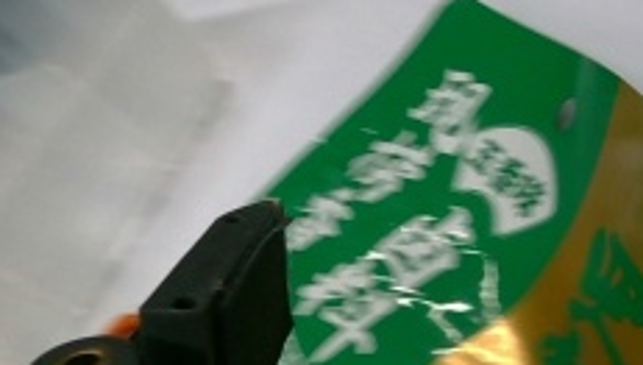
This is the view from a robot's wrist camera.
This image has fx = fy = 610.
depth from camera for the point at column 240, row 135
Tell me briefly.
268 millimetres.
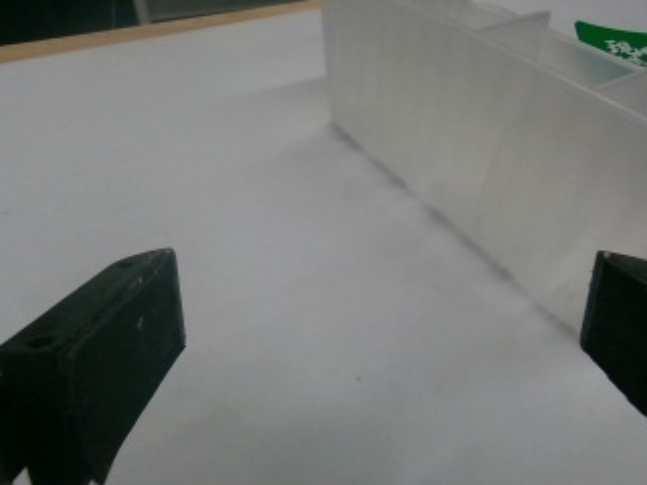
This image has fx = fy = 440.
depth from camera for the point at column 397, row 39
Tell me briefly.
199 millimetres.
